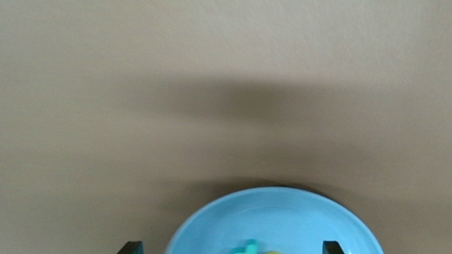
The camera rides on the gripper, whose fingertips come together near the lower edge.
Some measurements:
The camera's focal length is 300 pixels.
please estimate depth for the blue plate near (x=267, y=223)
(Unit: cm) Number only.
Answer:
27.0
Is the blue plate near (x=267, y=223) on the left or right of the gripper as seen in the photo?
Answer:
right
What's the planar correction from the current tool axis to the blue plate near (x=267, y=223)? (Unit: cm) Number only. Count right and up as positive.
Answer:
[2.3, -2.7]
